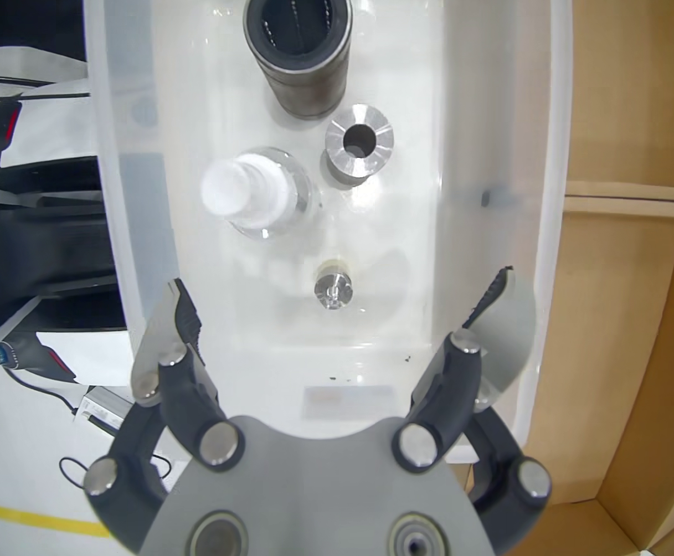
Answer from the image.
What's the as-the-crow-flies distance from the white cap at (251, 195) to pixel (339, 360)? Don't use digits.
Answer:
Eighteen centimetres.
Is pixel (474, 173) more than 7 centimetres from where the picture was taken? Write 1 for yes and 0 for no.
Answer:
1
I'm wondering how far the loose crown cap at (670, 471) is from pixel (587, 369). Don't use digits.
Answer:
Not in view.
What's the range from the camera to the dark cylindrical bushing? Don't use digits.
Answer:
Fourteen centimetres.
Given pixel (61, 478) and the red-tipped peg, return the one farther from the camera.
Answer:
Not in frame.
